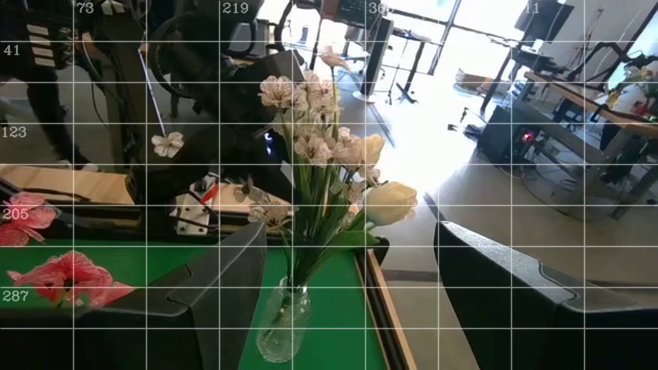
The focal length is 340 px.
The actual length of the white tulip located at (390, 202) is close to 4.4 cm.
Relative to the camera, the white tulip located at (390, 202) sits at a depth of 27.2 cm.
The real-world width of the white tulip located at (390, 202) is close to 3.1 cm.
